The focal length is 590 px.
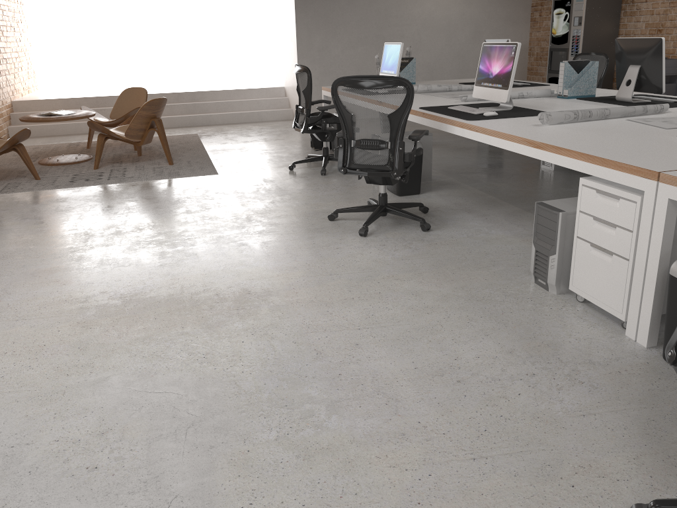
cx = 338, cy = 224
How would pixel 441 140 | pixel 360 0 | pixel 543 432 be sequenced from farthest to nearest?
pixel 360 0 → pixel 441 140 → pixel 543 432

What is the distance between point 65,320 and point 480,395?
2.07 meters

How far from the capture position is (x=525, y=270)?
11.2 feet

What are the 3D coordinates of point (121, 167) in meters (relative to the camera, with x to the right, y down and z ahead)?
(-2.43, -0.64, 6.58)

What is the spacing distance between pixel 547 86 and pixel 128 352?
5119 mm

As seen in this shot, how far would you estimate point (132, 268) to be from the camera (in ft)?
11.9

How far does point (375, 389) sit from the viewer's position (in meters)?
2.31

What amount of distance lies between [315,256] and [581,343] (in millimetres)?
1706

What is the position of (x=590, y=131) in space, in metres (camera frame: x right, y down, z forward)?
(1.44, -0.53, 3.36)

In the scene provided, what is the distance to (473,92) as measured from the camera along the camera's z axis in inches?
180

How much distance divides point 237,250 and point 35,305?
4.05 feet

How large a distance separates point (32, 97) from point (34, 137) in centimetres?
125

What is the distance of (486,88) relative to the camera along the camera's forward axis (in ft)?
14.4

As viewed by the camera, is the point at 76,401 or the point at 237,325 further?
the point at 237,325

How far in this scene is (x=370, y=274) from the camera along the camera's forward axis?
11.3ft

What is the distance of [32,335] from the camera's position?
2.82 metres

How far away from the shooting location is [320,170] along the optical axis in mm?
6136

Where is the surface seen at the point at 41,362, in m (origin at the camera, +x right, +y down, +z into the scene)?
(-1.31, 0.61, 2.58)

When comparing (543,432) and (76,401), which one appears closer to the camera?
(543,432)

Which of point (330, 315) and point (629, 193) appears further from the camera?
point (330, 315)

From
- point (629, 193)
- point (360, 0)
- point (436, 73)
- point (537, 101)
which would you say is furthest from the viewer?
point (436, 73)

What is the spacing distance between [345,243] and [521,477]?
2.29 metres

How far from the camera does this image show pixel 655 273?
245 centimetres
